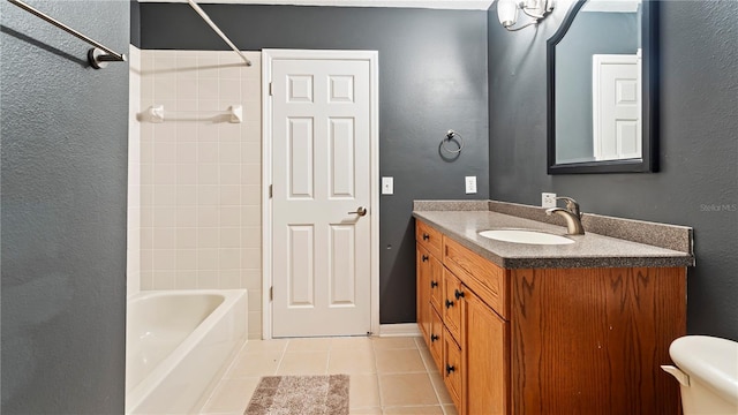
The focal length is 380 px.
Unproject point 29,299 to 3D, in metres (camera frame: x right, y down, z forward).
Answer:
(-0.64, 0.17, 0.72)

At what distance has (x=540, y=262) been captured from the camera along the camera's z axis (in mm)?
1053

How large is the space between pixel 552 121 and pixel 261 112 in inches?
73.2

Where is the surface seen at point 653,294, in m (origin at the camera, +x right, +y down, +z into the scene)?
(0.81, 0.25, 1.09)

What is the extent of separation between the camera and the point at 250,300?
268cm

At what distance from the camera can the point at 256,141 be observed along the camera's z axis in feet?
8.75

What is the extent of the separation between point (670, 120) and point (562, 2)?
37.3 inches

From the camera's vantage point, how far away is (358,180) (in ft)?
8.91

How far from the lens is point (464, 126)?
277cm

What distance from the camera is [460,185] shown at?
277 cm

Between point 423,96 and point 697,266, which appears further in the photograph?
point 423,96

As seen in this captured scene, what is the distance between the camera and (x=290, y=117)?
268 cm

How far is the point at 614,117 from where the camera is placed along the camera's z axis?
1.46m

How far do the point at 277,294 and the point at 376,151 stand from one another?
1.24 meters

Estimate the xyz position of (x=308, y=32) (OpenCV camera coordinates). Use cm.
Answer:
(-43, -124, 270)

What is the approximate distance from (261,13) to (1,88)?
2331 mm

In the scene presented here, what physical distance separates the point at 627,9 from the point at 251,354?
260 centimetres

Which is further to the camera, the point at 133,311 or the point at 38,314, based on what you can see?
the point at 133,311

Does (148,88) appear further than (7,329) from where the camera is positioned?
Yes

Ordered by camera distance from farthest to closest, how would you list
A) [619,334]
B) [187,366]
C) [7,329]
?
1. [187,366]
2. [619,334]
3. [7,329]

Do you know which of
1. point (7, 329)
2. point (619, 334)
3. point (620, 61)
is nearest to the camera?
point (7, 329)

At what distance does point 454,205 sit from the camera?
275cm

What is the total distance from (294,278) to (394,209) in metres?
0.87
